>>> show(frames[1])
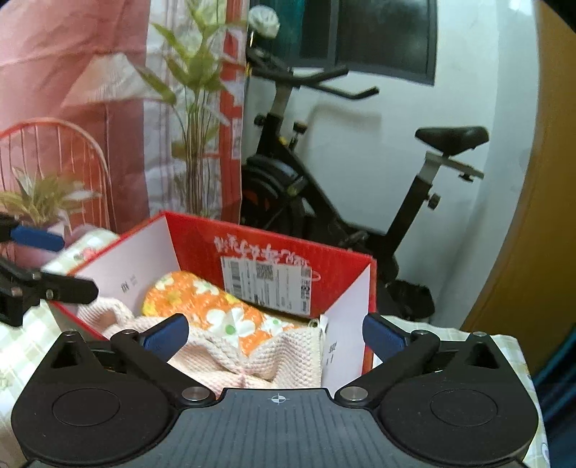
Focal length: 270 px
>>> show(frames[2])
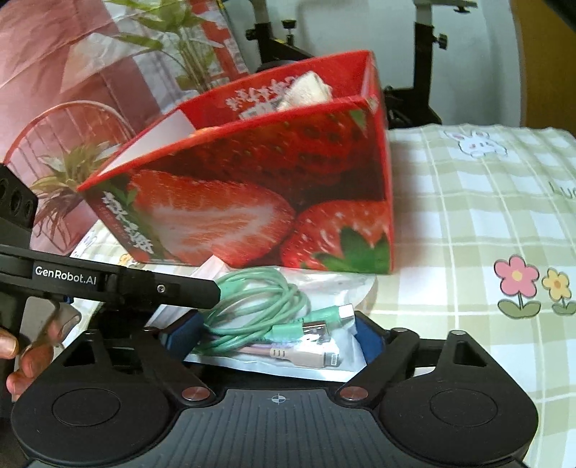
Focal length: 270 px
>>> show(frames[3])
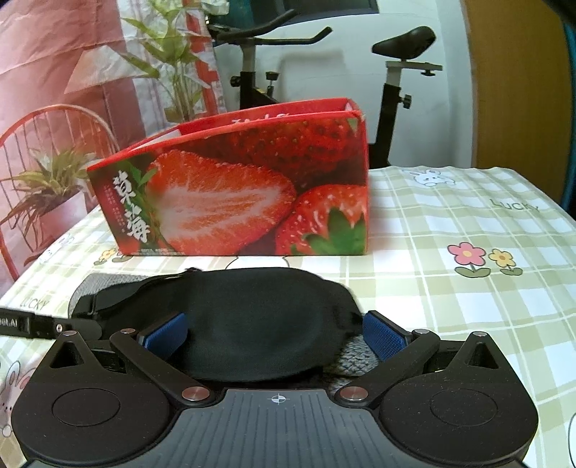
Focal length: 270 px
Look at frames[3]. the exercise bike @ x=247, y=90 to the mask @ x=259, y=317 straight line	1105 mm
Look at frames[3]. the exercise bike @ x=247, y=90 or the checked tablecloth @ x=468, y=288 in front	the checked tablecloth
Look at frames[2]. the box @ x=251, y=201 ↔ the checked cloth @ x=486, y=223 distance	194 mm
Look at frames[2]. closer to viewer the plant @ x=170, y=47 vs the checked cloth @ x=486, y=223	the checked cloth
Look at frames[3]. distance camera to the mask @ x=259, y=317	132 mm
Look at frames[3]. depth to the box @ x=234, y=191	229 mm
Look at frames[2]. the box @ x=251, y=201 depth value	172 mm
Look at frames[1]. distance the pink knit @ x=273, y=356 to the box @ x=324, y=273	154 mm
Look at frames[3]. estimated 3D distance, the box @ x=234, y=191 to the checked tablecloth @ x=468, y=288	215 mm
